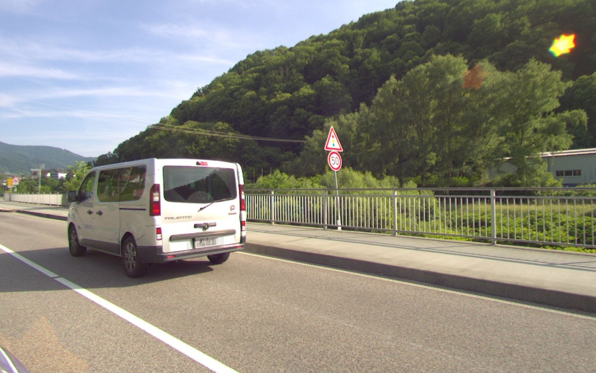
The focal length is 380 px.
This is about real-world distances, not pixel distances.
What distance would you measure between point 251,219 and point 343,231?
558 centimetres

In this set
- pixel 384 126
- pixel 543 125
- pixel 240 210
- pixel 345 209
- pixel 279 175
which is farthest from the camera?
pixel 384 126

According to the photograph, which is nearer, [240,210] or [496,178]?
[240,210]

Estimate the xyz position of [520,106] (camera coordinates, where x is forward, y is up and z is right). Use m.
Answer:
(59.62, 12.57, 36.15)

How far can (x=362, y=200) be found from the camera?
10.1 m

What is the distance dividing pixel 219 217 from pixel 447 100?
68.7 meters

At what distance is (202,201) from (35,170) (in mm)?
39728

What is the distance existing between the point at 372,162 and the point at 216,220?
70762 mm

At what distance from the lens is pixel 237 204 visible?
18.0 ft

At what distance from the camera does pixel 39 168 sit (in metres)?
36.8

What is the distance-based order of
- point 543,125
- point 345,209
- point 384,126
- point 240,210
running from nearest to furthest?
point 240,210 < point 345,209 < point 543,125 < point 384,126

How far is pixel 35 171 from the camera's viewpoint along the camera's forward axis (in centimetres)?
3688

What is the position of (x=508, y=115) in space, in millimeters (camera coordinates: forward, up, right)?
(62293, 11614, 35678)

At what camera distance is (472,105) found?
220ft

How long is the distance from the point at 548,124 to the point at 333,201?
5980 cm

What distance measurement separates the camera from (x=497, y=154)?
197 feet

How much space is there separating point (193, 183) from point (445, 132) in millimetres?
68992

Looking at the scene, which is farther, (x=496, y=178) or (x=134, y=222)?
(x=496, y=178)

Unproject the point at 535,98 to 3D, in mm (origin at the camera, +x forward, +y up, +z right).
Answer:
(56036, 13067, 36275)

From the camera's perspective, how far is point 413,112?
72766 mm

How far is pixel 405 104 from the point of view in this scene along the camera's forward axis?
73.1 m

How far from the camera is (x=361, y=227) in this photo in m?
10.4
